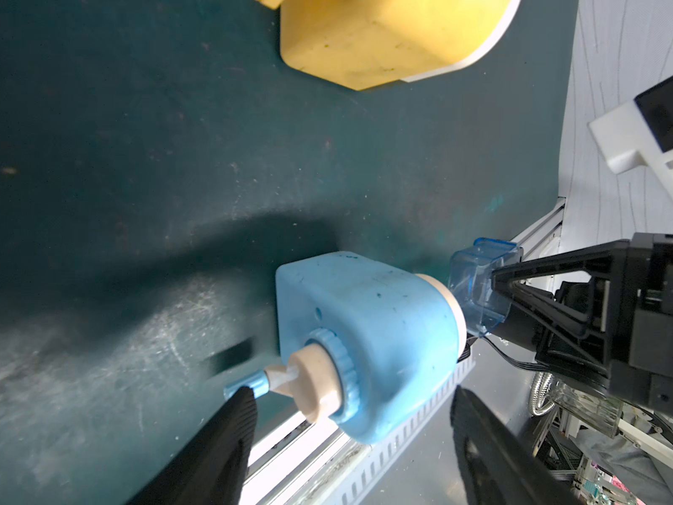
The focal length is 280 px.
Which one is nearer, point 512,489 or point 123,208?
point 512,489

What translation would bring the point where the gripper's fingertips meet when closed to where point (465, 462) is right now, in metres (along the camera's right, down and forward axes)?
(0.033, 0.011, -0.012)

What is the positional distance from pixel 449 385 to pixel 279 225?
269 millimetres

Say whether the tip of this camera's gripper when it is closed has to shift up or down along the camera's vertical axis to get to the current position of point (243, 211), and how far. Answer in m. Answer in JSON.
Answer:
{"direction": "up", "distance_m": 0.067}

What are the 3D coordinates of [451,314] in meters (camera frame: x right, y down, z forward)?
(0.052, 0.026, 0.123)

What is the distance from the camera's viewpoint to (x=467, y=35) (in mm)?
97

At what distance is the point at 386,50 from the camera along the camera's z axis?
0.109m

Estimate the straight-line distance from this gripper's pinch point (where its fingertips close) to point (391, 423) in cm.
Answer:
2.1

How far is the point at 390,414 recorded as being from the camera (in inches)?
4.07

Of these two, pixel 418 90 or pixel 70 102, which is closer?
pixel 70 102

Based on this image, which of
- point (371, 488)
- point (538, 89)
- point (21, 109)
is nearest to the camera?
point (21, 109)

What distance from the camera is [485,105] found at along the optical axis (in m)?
0.241

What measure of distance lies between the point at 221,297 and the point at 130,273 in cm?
3.7

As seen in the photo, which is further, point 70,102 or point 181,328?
point 181,328

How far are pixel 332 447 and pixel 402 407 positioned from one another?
13.2 cm

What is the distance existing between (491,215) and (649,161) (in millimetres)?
159

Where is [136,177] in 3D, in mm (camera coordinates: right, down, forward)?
(-73, -26, 109)

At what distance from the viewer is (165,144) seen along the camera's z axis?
11.2 cm

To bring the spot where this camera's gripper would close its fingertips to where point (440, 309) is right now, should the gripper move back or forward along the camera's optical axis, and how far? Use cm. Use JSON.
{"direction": "forward", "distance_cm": 2.5}

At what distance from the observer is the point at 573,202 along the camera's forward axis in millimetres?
446

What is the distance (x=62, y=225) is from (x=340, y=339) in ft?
0.335

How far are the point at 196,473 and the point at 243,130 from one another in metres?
0.115

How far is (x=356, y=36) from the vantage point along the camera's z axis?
10.1cm

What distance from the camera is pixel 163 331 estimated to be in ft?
0.414

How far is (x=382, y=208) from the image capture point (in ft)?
0.622

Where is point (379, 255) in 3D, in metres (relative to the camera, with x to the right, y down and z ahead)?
(0.031, 0.002, 0.197)

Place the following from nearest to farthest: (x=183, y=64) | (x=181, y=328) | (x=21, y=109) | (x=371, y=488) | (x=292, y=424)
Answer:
1. (x=21, y=109)
2. (x=183, y=64)
3. (x=181, y=328)
4. (x=292, y=424)
5. (x=371, y=488)
